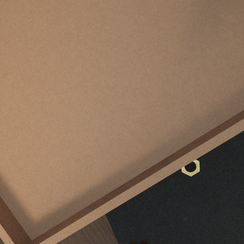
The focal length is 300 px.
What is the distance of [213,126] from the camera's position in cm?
21.4

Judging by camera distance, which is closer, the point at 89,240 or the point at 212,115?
the point at 212,115

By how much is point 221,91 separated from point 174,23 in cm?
5.8

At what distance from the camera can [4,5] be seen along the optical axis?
0.215 metres

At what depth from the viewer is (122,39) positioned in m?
0.211

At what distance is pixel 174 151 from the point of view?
219mm

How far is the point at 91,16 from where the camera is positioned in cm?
21.1

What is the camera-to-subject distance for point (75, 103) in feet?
0.723

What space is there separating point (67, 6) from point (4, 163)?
129 millimetres

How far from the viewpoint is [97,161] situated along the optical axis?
22.5cm

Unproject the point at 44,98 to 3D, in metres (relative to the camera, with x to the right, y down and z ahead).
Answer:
(-0.058, -0.018, 0.222)

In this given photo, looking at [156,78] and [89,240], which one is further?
[89,240]

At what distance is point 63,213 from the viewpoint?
23.3cm

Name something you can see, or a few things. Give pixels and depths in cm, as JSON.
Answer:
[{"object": "tray", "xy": [95, 100], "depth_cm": 21.9}, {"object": "nut", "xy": [192, 170], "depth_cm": 21.8}]

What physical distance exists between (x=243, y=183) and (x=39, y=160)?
6.07 inches

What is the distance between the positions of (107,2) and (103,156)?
11.2 cm

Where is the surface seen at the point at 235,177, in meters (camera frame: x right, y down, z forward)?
(0.083, 0.041, 0.221)
